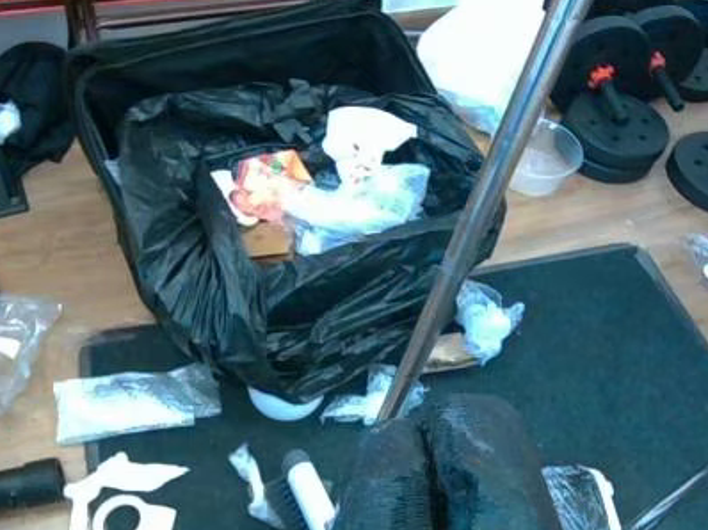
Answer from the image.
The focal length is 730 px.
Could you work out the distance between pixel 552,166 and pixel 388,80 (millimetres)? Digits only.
423

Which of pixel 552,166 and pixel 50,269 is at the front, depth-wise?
pixel 50,269

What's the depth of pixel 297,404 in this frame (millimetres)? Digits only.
904

